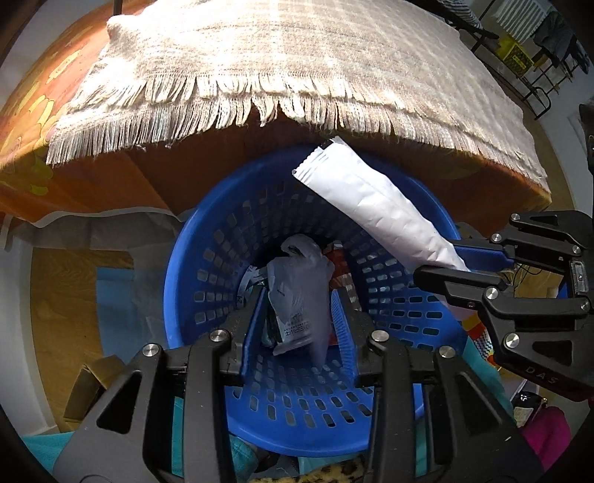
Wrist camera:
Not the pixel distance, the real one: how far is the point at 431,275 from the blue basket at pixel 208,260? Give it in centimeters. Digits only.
15.9
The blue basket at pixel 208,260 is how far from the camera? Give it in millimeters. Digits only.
175
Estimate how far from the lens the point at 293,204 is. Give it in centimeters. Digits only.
24.0
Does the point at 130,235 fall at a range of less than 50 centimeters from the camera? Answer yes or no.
Yes
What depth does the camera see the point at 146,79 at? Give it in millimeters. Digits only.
96
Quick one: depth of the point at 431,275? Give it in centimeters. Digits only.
10.2
